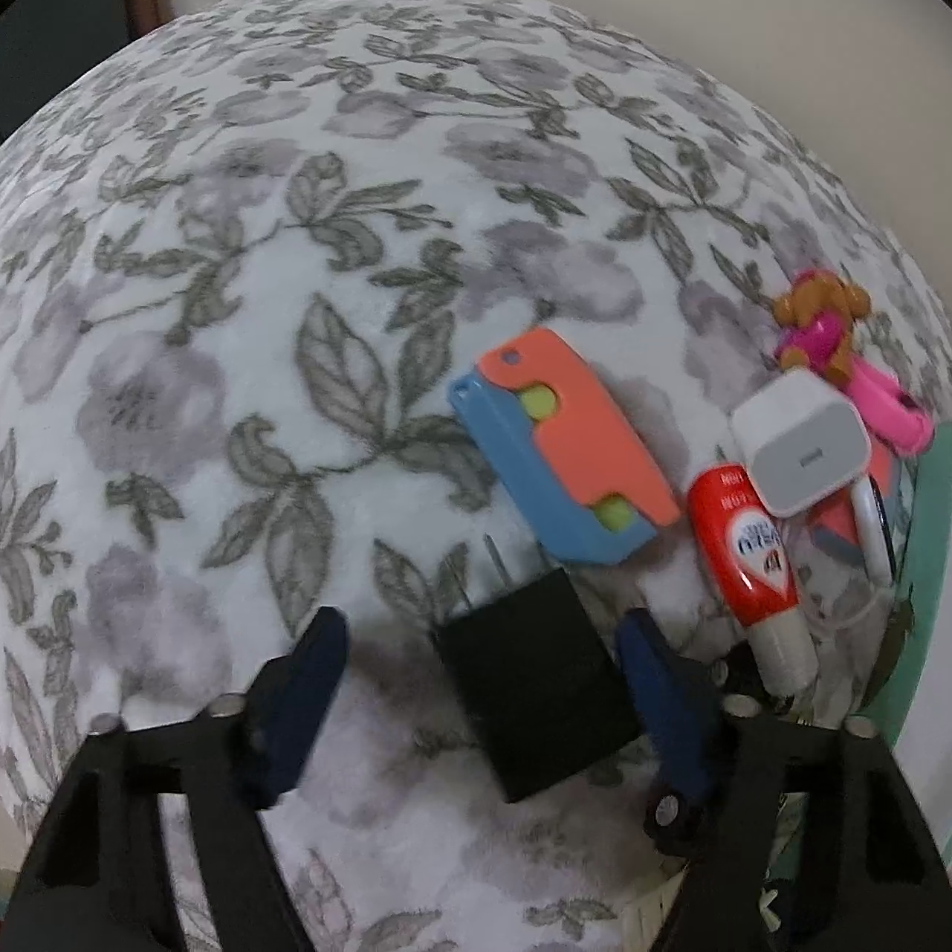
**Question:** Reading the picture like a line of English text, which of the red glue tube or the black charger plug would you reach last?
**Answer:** The red glue tube

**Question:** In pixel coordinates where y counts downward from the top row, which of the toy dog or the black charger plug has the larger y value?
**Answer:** The black charger plug

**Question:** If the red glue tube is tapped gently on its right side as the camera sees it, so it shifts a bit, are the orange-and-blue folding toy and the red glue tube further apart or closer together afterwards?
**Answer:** Closer together

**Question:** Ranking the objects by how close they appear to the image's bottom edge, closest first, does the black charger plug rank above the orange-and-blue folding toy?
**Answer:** Yes

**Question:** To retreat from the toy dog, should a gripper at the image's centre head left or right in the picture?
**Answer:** Left

